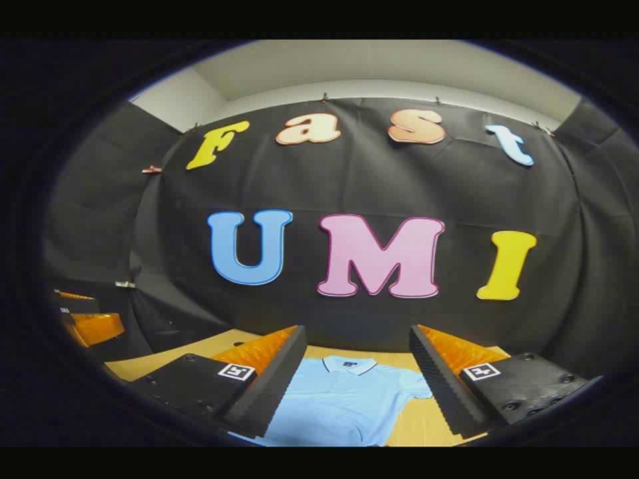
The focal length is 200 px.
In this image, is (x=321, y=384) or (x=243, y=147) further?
(x=243, y=147)

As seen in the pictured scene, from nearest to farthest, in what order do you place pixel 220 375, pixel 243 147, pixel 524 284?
1. pixel 220 375
2. pixel 524 284
3. pixel 243 147

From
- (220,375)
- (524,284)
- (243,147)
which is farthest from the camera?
(243,147)

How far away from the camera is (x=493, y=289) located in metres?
0.451

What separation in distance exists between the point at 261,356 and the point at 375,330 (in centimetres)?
60.4

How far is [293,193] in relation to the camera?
0.630 metres

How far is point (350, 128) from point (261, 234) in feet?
1.670

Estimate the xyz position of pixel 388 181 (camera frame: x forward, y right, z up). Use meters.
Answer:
(0.544, 0.193, 0.198)

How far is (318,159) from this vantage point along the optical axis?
0.600m

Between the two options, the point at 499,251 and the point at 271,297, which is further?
the point at 271,297

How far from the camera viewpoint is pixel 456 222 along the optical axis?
487 millimetres

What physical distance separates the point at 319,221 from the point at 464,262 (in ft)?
1.531

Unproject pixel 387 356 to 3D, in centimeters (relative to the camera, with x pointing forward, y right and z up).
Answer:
(56.0, 21.8, -46.7)

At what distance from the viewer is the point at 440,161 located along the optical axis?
487 mm

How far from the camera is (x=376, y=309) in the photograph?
57.9cm

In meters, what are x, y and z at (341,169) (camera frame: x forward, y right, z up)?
(0.582, 0.057, 0.243)

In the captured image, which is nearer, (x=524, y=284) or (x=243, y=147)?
(x=524, y=284)

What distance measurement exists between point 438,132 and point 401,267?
1.762 feet

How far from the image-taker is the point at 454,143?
0.463m

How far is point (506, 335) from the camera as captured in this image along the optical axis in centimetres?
41.9

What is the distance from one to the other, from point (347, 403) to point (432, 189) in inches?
28.41

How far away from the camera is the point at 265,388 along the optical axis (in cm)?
6.1

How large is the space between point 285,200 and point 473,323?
0.809 m
